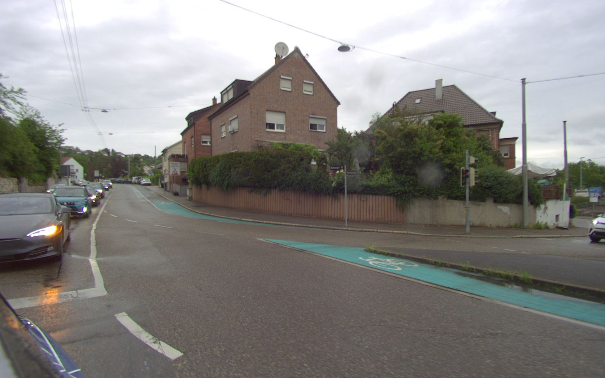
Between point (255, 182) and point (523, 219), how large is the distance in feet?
55.2

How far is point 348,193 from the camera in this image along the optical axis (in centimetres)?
1883

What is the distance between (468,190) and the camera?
17991 mm

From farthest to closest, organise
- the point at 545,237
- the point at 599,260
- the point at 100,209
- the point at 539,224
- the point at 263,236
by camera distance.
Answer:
the point at 100,209
the point at 539,224
the point at 545,237
the point at 263,236
the point at 599,260

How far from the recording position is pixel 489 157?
69.0 ft

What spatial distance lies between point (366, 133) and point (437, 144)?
13010mm

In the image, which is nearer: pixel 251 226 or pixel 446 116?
pixel 251 226

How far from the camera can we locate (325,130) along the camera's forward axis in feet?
92.7

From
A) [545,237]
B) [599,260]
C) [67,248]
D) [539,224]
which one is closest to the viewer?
[599,260]

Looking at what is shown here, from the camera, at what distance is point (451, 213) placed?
18.2 metres

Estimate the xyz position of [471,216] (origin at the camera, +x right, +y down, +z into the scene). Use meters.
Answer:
(10.11, 1.64, 18.29)

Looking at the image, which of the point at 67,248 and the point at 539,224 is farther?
the point at 539,224

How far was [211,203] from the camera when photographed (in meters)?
25.2

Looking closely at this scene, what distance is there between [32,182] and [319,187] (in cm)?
4279

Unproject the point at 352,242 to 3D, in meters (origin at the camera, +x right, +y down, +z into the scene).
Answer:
(1.91, 1.85, 10.90)

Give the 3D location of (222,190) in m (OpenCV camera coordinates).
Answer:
(-5.54, 0.20, 23.19)

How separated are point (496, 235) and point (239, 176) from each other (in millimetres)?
15463

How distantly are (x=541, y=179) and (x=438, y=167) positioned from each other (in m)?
9.67

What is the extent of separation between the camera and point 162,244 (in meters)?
9.27

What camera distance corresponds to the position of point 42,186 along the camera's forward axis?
155 feet

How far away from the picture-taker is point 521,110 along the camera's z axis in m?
19.0

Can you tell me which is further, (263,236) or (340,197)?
(340,197)

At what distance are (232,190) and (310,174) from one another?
6.53m
